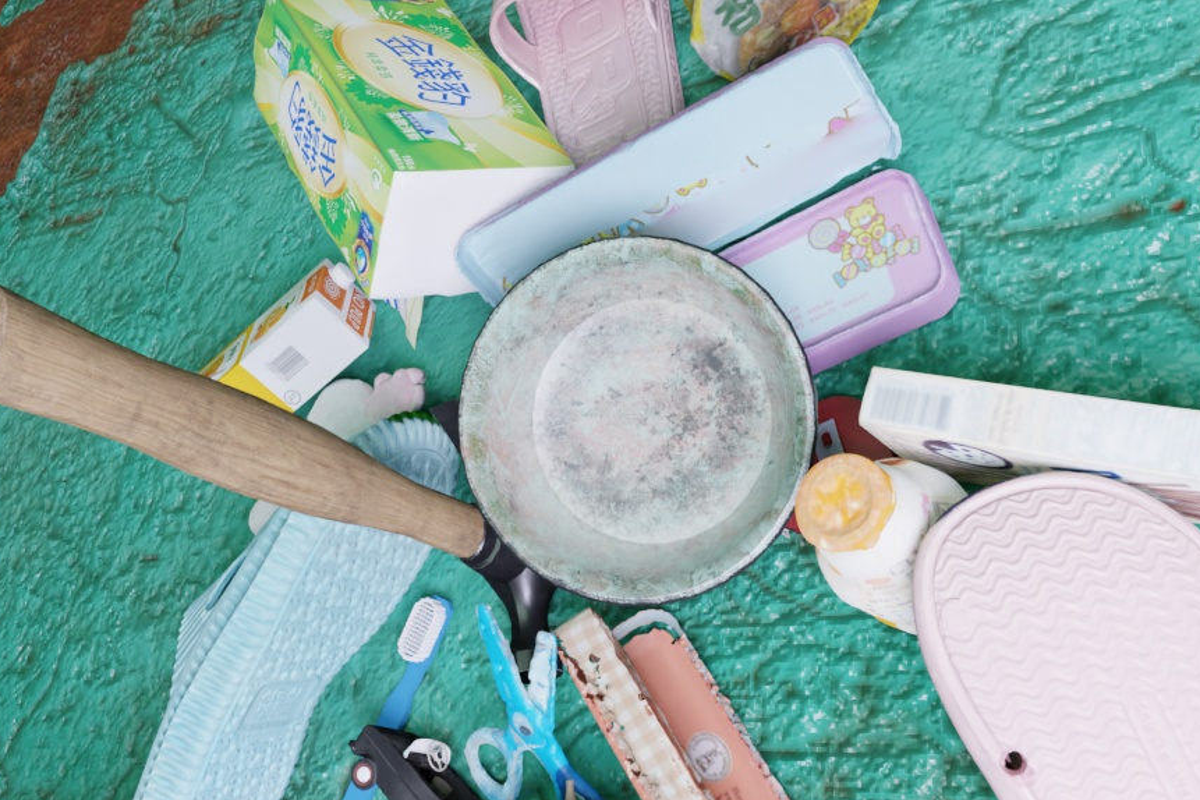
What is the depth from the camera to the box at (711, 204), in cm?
59.9
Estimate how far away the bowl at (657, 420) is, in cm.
56.0
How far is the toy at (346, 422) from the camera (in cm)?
69.6
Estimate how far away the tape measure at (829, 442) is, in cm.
55.8
